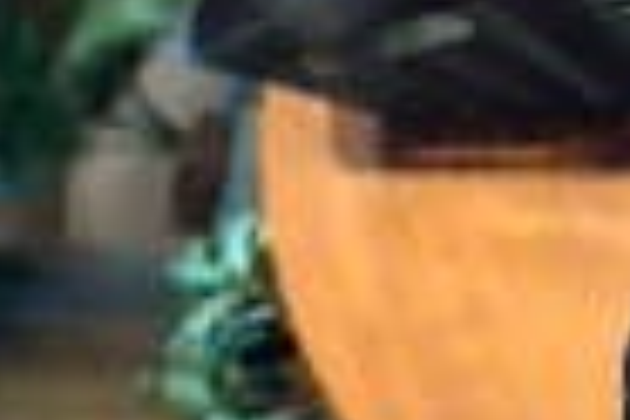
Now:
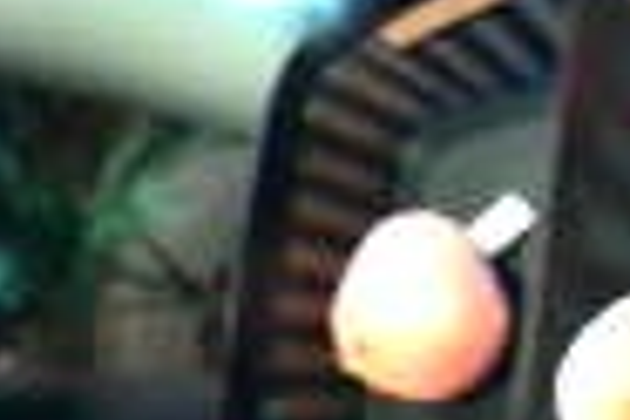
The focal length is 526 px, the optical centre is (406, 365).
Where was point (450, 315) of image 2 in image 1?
out of view
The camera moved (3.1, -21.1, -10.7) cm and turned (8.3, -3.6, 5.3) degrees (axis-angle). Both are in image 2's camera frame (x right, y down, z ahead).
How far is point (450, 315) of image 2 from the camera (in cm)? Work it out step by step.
In image 1: out of view, so can't triangulate
Estimated depth ≈ 32.8 cm
